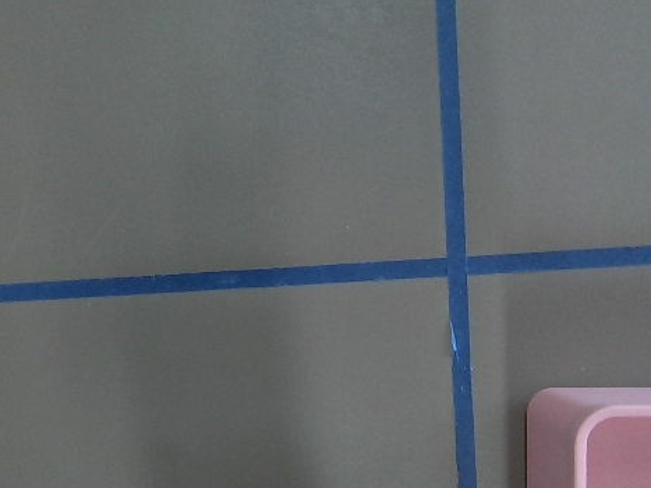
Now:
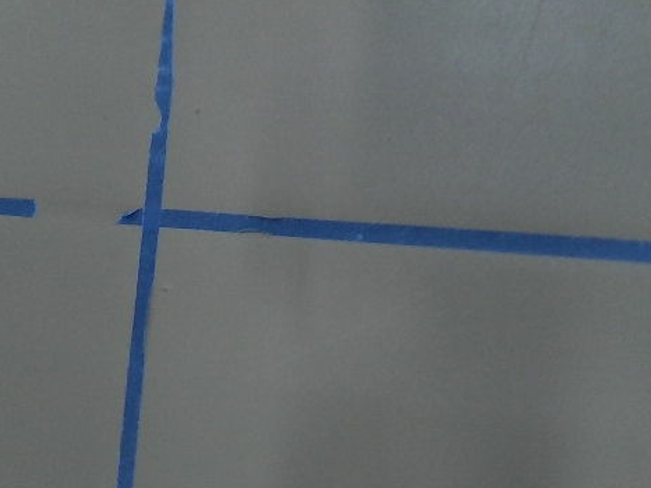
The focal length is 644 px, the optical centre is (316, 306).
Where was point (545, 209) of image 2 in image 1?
[77, 260]
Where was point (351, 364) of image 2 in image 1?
out of view
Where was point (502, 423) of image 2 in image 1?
[71, 444]
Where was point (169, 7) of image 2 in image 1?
out of view
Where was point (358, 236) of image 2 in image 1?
out of view
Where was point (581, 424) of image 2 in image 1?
[132, 435]
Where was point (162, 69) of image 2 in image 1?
out of view
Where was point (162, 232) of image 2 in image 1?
out of view
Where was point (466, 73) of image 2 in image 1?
out of view
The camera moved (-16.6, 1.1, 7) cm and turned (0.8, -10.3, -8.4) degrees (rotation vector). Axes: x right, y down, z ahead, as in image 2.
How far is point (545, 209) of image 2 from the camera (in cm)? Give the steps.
In image 1: (77, 260)
Lens distortion: small
Corrected for the turn = (77, 260) rotated by (-0.8, 10.3, 8.4) degrees = (210, 246)
Disparity in x = 210 - 545 = -335 px
Pixels from centre = 210 - 316 = -106 px
Depth = (focal length * move right - pixels from centre * move ahead) / disparity = (644 * (-16.6) - (-106) * 7) / (-335) = (-10690.4 - (-742)) / (-335) = -9948.4 / (-335) = 29.7 cm
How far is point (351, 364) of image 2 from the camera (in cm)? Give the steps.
In image 1: out of view, so can't triangulate
Estimated depth ~ 31.8 cm
